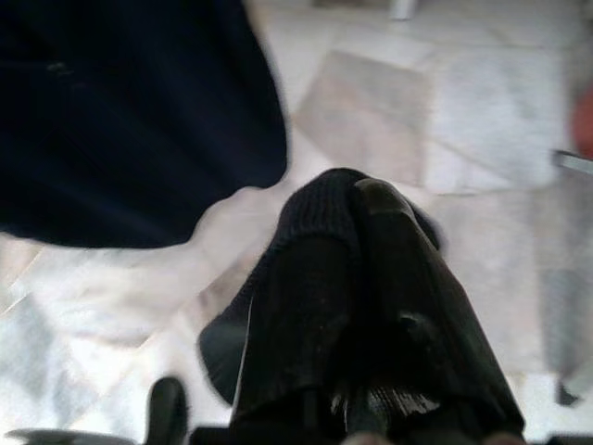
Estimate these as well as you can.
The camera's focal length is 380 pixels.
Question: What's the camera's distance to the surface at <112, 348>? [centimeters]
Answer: Maybe 68.5 centimeters.

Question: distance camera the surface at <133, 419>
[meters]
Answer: Depth: 0.632 meters.

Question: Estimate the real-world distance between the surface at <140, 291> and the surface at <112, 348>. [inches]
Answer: The distance is about 4.3 inches.

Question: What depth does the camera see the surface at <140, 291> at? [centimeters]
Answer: 71.6 centimeters, roughly.

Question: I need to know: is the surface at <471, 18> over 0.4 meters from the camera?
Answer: yes

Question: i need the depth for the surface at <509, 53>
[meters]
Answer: 0.794 meters, roughly.

